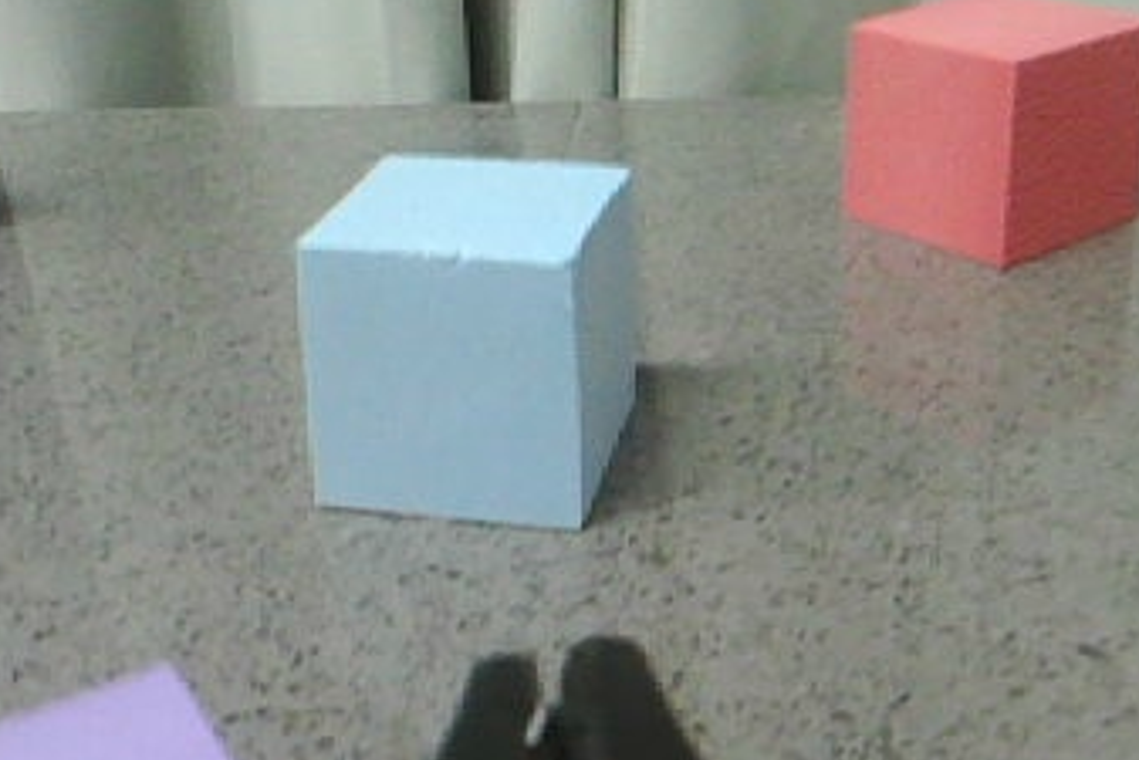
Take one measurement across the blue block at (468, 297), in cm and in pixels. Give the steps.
Real span ≈ 8.1 cm
Opposite edges: (468, 160), (468, 518)
Apparent span = 518 - 160 = 358 px
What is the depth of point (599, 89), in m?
0.65
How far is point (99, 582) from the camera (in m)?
0.34
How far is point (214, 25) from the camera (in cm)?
67.6
